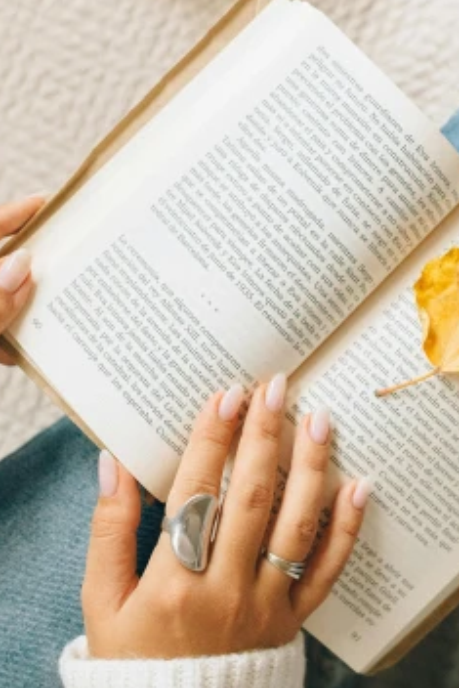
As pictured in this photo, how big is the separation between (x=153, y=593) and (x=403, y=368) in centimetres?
16

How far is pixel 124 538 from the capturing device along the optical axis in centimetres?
59

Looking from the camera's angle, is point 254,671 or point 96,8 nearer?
point 254,671

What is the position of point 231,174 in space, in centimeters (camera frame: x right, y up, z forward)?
(0, 8, 58)

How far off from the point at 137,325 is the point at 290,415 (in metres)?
0.09

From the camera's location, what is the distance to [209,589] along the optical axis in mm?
570

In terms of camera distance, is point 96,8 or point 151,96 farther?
point 96,8

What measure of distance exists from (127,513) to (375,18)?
0.42 meters

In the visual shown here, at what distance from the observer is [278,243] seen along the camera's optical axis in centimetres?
58

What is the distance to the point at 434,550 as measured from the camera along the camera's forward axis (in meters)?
0.61

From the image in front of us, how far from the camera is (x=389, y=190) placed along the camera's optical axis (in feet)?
1.89

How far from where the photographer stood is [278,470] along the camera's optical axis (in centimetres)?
61

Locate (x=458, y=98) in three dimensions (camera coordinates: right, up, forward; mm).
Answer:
(157, 168, 833)

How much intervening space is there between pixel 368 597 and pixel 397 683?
272 millimetres

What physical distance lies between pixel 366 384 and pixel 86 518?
0.17 m

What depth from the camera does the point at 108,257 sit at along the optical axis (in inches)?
23.1

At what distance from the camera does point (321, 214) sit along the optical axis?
1.89ft

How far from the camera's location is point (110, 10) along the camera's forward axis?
33.4 inches

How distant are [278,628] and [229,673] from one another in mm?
33

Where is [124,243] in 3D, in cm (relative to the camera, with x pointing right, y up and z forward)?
(-5, 5, 59)
